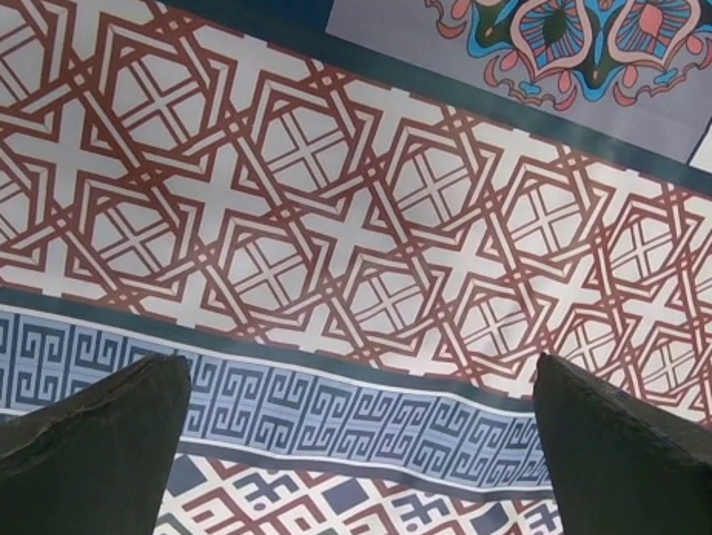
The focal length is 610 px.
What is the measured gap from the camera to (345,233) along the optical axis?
0.174m

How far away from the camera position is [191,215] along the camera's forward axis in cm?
16.4

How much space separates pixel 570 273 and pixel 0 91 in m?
0.166

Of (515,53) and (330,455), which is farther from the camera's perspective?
(330,455)

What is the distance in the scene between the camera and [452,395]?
210 mm

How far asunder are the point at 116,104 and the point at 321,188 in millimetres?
55

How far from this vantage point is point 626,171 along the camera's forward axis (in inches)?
7.06

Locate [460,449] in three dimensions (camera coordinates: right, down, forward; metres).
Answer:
(0.038, 0.067, 0.221)

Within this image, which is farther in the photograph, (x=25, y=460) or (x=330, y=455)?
(x=330, y=455)

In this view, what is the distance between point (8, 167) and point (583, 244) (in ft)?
0.534

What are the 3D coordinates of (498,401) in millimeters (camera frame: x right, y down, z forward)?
(51, 48, 212)

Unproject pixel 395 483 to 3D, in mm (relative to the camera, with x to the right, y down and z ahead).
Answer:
(15, 82, 225)

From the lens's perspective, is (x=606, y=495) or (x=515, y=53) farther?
(x=515, y=53)

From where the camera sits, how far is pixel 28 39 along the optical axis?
0.456ft

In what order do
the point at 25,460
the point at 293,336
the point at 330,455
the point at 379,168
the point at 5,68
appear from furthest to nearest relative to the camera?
the point at 330,455
the point at 293,336
the point at 379,168
the point at 5,68
the point at 25,460

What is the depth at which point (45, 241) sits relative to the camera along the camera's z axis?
0.161 metres

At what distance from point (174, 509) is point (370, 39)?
17.0 centimetres

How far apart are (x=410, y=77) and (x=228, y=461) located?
0.139m

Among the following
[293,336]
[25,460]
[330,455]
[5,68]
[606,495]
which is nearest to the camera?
[25,460]

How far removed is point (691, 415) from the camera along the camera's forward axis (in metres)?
0.236

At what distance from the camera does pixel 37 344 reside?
175mm

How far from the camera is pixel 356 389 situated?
200mm

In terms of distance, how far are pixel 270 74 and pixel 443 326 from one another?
3.68 inches
